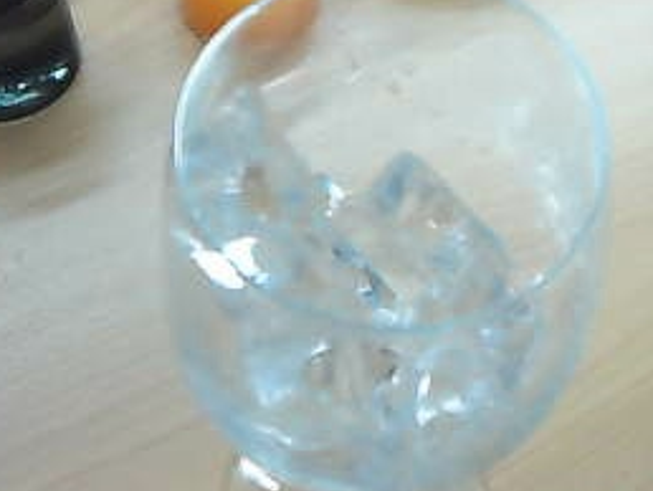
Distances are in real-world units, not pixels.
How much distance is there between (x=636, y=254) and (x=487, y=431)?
0.085 metres

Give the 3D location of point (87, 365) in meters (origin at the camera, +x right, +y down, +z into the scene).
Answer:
(-0.070, 0.035, 0.366)

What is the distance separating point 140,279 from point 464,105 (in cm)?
12.5

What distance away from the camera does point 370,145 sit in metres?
0.399

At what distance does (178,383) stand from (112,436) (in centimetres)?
2.3

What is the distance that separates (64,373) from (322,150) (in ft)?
0.350

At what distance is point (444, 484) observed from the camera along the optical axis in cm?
34.4

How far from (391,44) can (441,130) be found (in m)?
0.041

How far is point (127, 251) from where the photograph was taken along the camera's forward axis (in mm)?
382

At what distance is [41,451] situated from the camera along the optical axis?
355mm

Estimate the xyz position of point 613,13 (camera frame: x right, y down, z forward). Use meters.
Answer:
(0.110, -0.089, 0.427)

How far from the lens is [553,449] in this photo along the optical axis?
0.355 metres

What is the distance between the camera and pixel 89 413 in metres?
0.360

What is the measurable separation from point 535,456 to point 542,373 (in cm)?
2.5

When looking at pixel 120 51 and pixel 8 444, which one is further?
pixel 120 51

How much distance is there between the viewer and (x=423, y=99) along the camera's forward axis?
1.339 feet

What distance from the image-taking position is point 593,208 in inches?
15.06

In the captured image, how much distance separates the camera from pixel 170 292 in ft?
1.220

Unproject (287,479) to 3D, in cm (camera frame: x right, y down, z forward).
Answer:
(-1.0, 6.6, 34.4)
